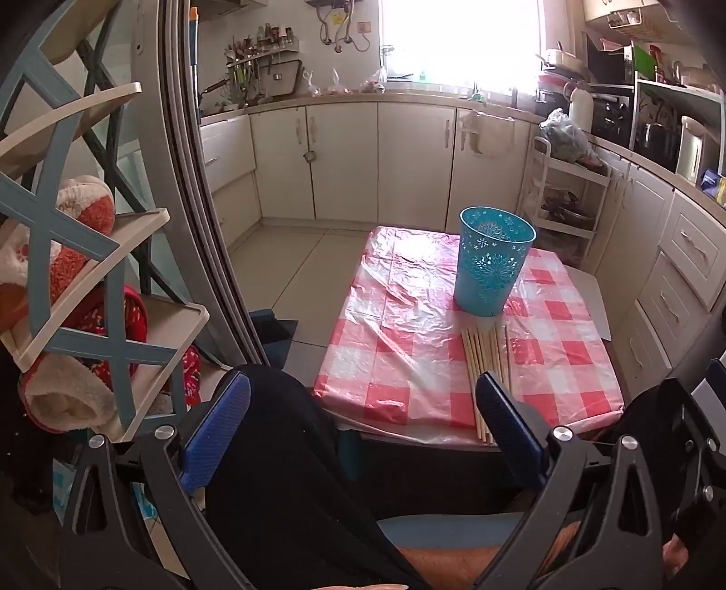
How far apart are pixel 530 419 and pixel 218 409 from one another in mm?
106

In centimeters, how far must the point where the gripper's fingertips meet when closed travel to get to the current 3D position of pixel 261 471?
16.1

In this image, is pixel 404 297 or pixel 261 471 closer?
pixel 261 471

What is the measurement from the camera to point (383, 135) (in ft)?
3.933

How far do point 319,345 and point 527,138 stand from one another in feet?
4.309

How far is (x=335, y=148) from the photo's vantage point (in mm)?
1288

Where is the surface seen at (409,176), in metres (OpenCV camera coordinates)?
(0.247, -0.594, 1.301)

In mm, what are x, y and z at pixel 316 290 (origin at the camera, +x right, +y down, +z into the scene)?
(-194, -18, 1212)

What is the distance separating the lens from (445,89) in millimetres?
1377

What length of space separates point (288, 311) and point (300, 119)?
3.186ft

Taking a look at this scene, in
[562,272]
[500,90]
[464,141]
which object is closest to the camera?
[562,272]

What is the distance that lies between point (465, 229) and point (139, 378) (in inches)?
20.20

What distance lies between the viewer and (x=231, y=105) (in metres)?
1.431

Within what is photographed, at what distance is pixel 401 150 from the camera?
1.225 m

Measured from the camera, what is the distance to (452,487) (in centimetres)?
57.6

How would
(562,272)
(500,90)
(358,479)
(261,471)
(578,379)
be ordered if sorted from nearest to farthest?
(261,471)
(578,379)
(562,272)
(358,479)
(500,90)

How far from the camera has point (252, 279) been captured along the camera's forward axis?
1.284 meters

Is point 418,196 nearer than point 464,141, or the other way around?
point 464,141

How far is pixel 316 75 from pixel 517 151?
4.438ft

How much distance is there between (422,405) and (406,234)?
0.457 m

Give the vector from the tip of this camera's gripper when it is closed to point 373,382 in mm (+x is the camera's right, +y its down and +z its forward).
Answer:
(17, 83, 231)

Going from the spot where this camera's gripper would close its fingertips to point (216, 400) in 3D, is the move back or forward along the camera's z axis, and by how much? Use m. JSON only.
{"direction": "back", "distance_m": 0.044}

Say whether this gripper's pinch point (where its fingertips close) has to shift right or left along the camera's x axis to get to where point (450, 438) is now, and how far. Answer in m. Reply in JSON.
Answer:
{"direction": "right", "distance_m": 0.111}

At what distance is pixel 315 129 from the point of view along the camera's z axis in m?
1.236

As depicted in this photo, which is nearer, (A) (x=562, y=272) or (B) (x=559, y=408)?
(B) (x=559, y=408)

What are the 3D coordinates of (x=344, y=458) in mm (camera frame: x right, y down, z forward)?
(-34, 341, 509)

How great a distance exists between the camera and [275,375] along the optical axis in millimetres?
280
